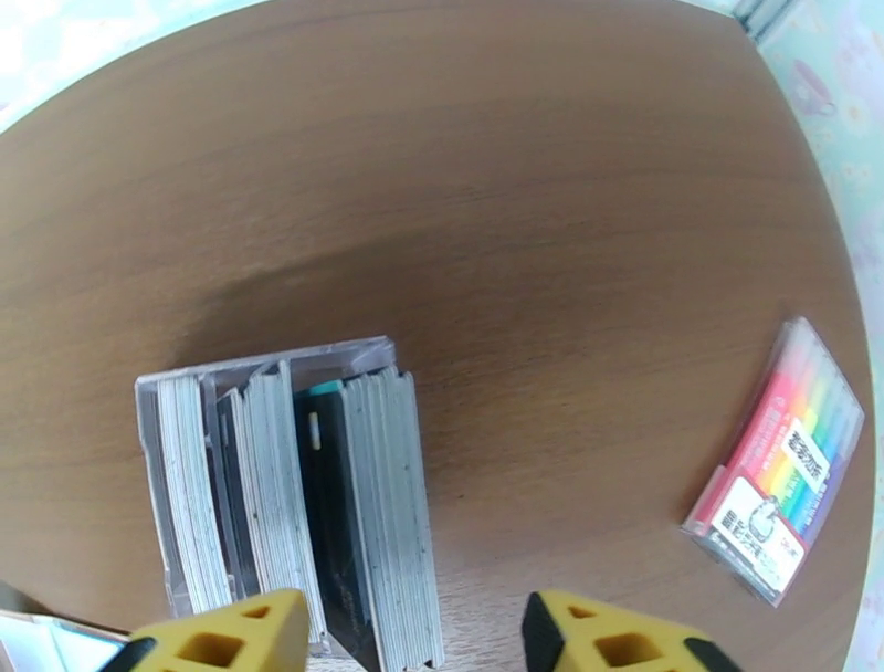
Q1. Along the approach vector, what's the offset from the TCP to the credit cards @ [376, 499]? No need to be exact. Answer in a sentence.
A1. The gripper's remaining advance to be level with the credit cards @ [376, 499] is 33 mm.

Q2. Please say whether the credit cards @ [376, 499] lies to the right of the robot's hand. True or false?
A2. False.

